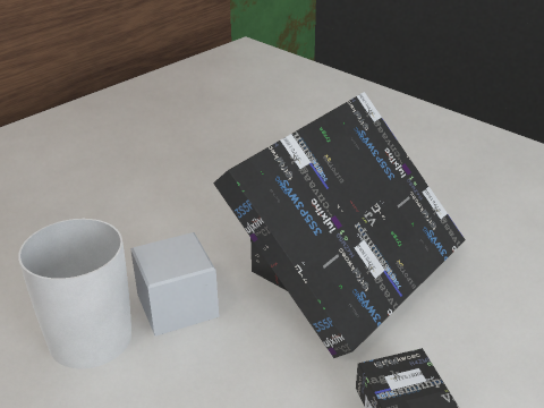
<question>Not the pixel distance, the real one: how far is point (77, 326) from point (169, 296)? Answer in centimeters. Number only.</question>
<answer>5.5</answer>
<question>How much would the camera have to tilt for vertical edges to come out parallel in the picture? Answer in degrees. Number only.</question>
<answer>34</answer>
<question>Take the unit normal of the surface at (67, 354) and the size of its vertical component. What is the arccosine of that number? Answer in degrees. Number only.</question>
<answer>86</answer>
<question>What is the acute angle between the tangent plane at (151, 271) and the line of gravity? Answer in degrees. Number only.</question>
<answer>89</answer>
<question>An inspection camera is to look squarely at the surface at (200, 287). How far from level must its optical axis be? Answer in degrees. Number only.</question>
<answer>0</answer>
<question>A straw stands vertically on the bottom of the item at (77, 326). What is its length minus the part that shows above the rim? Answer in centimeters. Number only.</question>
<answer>6.6</answer>
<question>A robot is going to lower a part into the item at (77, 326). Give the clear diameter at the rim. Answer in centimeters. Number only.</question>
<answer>5.3</answer>
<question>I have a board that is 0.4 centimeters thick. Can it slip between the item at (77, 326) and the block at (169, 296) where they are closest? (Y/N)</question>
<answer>Y</answer>
